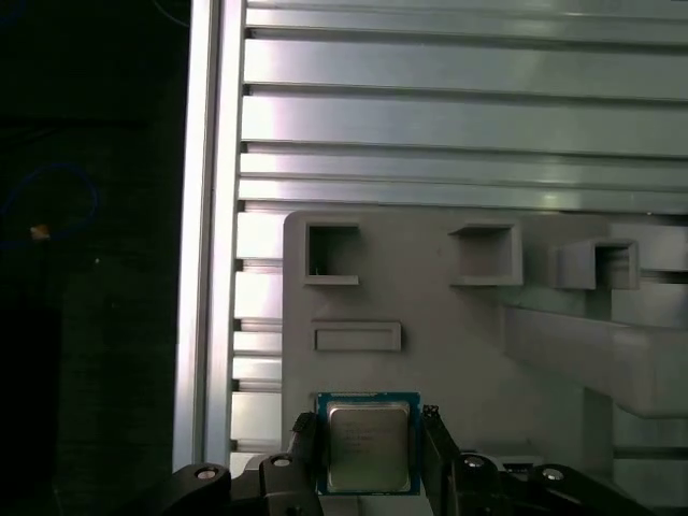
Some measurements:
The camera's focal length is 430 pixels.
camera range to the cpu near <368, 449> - 149 millimetres
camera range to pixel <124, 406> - 1106 millimetres
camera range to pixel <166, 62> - 1146 millimetres
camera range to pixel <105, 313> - 1118 millimetres
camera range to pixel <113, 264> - 1124 millimetres
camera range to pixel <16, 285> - 1115 millimetres
